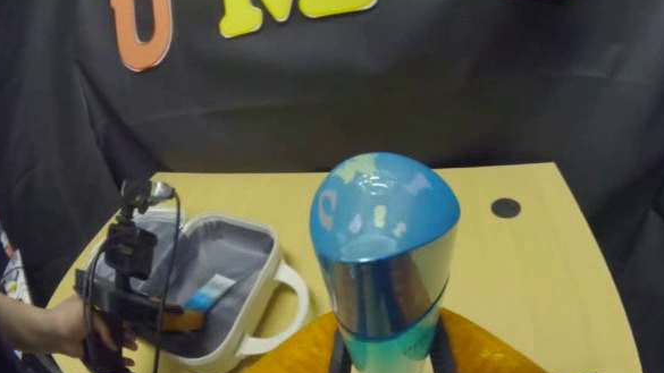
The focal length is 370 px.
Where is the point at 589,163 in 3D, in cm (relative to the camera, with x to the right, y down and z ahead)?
(57.6, -4.4, 65.6)

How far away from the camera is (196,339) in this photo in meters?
0.465

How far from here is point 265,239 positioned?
595mm

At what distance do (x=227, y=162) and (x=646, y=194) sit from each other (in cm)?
114.4

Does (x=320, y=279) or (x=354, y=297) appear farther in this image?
(x=320, y=279)

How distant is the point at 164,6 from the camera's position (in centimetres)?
76.5

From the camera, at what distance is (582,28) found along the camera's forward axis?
0.487 meters

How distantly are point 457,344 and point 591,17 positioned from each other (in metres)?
0.703

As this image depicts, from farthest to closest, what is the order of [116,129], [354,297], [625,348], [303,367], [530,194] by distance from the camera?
1. [116,129]
2. [530,194]
3. [625,348]
4. [303,367]
5. [354,297]

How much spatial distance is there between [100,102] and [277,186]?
829 millimetres

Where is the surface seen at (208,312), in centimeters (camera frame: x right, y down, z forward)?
(-20.1, 22.6, 51.1)

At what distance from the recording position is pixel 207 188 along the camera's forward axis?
2.785 feet

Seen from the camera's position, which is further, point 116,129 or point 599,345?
point 116,129

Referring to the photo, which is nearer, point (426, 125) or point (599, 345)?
point (599, 345)

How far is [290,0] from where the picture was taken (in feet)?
2.069

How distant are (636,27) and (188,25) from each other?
1.034m

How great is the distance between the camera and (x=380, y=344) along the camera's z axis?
0.332ft

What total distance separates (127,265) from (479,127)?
675mm

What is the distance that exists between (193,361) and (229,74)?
681 millimetres

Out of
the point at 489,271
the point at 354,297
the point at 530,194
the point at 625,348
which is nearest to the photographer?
the point at 354,297

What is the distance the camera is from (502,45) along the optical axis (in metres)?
0.553

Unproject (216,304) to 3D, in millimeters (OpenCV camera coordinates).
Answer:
(-190, 214, 525)

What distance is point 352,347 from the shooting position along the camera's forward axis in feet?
0.371
